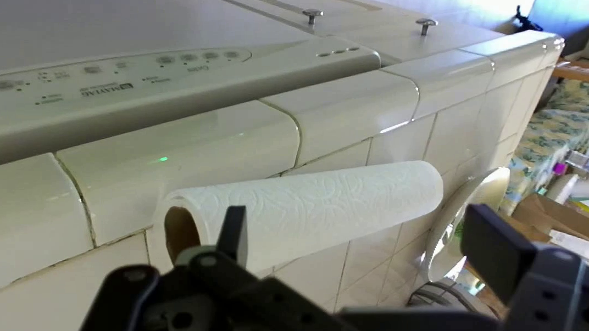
Operator: Which is farther out, the paper towel near (312,208) or the point at (59,233)?
Robot: paper towel near (312,208)
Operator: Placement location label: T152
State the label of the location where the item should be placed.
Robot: The item should be placed at the location labelled T152.
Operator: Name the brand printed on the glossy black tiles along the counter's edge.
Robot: The tiles along the counter's edge are white or cream rather than black, and no brand is visible on them.
Operator: How far back from the point at (67,256) is the point at (512,77) along the optical axis? Answer in inches. Number only.
Robot: 12.2
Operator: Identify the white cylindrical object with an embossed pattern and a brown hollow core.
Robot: It is a roll of paper towels.
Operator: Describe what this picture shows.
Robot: A gripper's dark jaws are around a white paper towel roll beside a tiled counter edge, with a Maytag appliance panel on the counter and patterned fabric and a cardboard box in the background.
